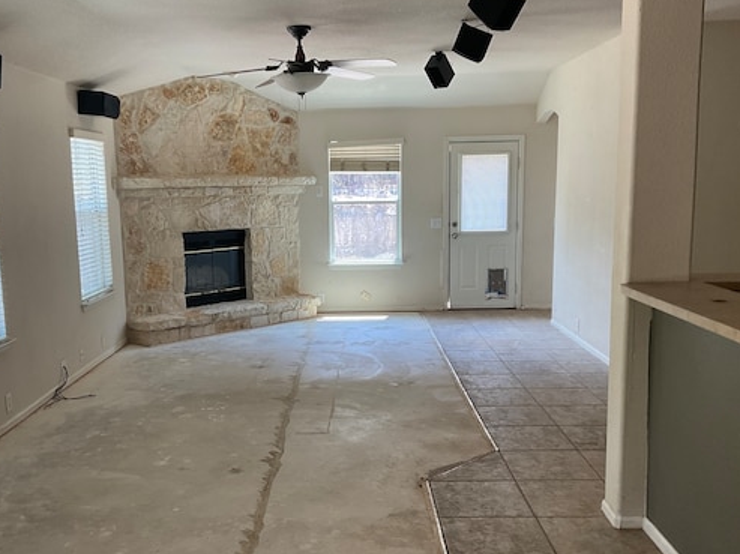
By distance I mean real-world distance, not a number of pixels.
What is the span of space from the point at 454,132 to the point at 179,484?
583cm

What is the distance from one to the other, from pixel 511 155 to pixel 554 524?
5896 millimetres

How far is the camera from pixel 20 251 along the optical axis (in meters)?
4.53

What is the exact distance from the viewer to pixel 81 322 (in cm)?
564

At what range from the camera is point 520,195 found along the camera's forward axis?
327 inches

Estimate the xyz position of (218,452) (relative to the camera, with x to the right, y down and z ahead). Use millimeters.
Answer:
(-866, 1003, 3946)

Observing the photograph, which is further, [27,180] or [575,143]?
[575,143]

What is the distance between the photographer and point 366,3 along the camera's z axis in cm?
432

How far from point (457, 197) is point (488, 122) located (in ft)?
3.04

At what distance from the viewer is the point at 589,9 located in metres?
4.63

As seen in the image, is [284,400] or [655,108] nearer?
[655,108]

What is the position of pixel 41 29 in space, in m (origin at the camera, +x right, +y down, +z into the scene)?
(-1.98, -1.49, 4.21)

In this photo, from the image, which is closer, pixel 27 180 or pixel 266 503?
pixel 266 503

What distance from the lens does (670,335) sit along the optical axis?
2.74 meters

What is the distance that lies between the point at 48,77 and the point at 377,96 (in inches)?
149

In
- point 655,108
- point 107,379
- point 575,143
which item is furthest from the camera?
point 575,143

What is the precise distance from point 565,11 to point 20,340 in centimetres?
416

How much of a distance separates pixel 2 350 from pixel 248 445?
1662mm

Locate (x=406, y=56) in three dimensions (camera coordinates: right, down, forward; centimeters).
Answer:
(31, -191, 617)

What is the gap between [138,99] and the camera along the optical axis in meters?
6.86

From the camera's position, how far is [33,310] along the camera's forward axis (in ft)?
15.5

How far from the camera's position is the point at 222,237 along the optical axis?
7783mm

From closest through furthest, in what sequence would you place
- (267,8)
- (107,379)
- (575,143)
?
(267,8) < (107,379) < (575,143)
